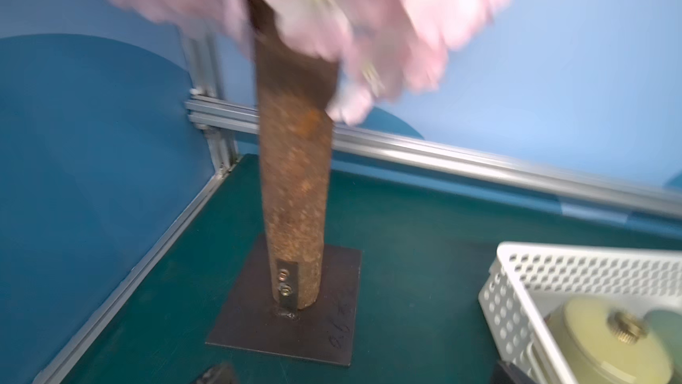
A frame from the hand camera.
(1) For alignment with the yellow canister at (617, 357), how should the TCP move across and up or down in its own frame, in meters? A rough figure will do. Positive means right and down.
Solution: 0.19, 0.09
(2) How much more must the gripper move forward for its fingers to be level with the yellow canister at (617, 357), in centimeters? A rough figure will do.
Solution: 7
